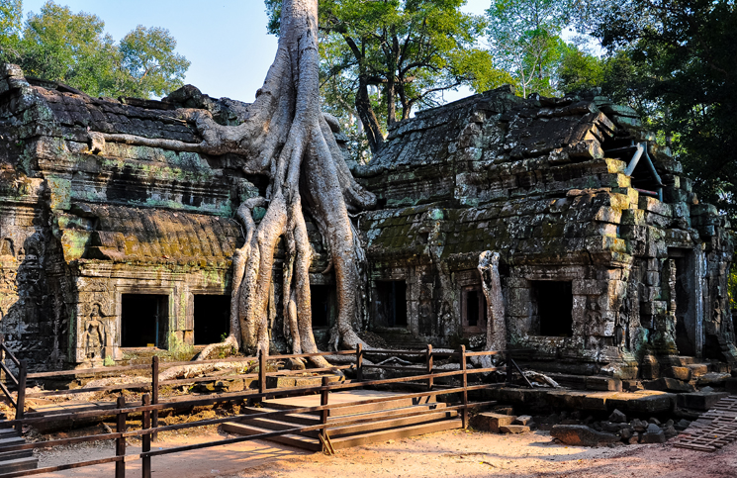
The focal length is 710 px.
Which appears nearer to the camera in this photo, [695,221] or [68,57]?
[695,221]

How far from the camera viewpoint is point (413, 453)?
24.7 ft

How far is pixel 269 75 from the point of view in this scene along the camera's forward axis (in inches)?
543

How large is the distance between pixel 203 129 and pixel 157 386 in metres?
6.63

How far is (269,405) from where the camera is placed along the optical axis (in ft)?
29.6

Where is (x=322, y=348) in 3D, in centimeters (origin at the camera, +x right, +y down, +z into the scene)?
(-81, 192, 1234)

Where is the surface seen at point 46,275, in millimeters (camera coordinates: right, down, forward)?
(-4740, 540, 10422)

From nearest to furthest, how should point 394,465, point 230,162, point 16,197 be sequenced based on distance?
1. point 394,465
2. point 16,197
3. point 230,162

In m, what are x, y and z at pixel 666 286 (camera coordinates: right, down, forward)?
(4.54, 0.72, 10.77)

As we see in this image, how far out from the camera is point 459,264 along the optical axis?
11094 mm

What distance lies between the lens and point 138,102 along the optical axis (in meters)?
13.1

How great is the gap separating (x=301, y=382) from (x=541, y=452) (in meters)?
3.97

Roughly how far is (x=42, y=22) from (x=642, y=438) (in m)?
27.5

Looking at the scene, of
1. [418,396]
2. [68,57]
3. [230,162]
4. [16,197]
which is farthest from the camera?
[68,57]

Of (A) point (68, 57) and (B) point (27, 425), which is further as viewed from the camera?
(A) point (68, 57)

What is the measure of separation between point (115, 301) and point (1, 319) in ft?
5.12

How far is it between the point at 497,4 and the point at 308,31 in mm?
15741

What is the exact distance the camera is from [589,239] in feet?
31.1

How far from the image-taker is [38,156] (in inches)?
410

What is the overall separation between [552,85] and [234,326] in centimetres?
2244

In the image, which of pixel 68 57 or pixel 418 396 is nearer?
pixel 418 396

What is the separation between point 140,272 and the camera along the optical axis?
10422 millimetres

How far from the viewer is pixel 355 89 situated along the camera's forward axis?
2623 cm
